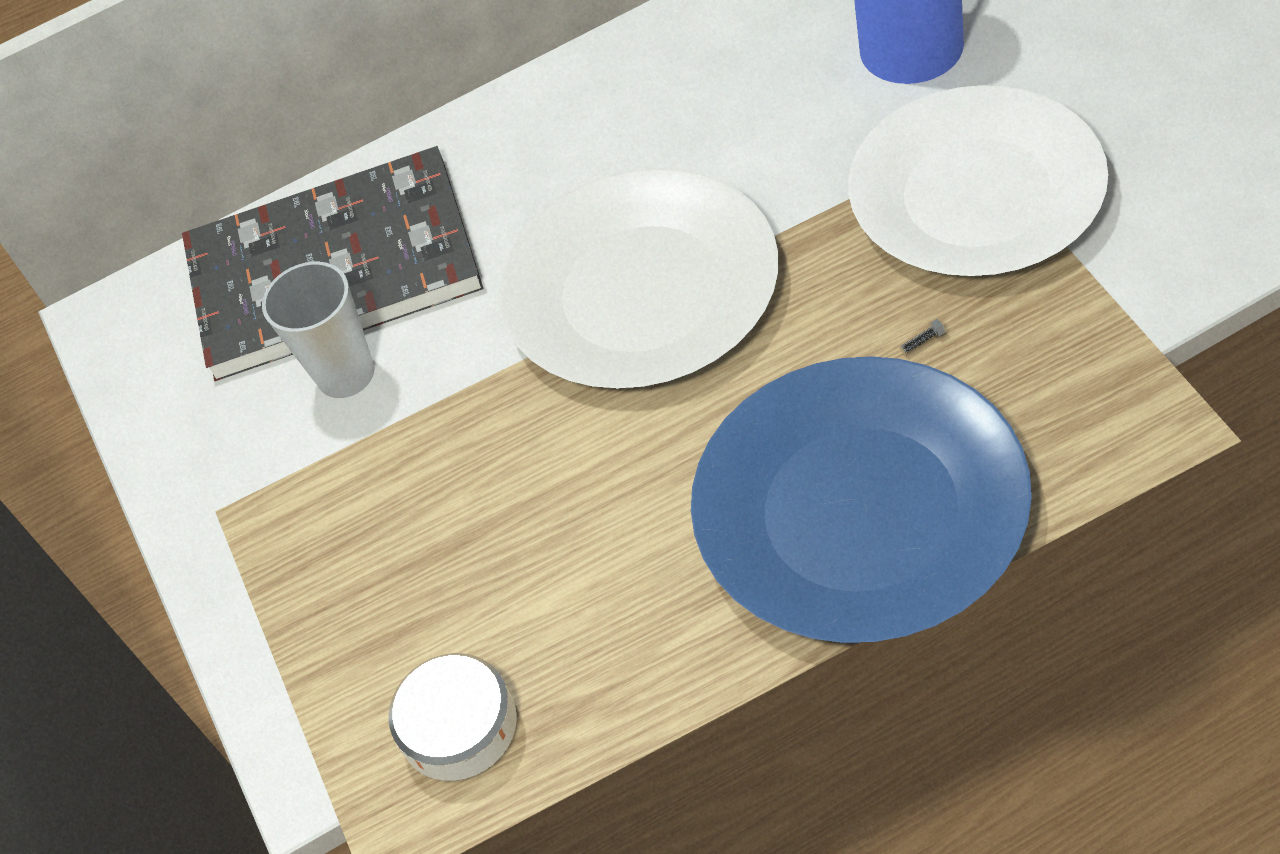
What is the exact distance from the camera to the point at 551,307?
1.45m

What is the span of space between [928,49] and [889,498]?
0.43m

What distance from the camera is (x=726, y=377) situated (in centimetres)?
138.7

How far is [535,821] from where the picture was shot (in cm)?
209.7

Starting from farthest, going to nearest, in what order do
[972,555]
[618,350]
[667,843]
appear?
1. [667,843]
2. [618,350]
3. [972,555]

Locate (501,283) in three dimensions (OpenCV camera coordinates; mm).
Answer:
(-113, -118, 1455)

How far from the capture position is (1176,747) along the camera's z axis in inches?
79.10

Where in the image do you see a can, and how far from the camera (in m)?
[452, 717], 1.218 m

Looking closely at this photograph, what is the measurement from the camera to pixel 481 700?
1221 mm

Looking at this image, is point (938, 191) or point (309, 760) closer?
point (309, 760)

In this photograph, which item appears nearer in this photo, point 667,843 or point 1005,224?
point 1005,224

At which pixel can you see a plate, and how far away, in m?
[638,278], 1.456 m

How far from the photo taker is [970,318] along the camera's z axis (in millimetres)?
1377

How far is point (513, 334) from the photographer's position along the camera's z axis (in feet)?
4.66

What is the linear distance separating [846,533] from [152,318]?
25.47 inches

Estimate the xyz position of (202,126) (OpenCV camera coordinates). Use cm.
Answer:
(-41.2, -28.3, 167.1)

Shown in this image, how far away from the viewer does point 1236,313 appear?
4.396ft

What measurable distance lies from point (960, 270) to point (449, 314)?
16.52 inches
